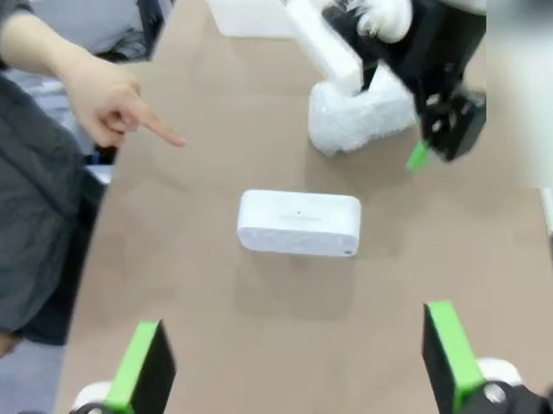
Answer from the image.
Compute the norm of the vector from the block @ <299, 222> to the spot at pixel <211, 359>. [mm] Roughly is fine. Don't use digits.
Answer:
one hundred eighty-three millimetres
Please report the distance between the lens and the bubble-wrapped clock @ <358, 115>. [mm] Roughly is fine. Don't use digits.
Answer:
five hundred sixty-seven millimetres
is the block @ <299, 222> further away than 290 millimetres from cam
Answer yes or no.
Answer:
yes
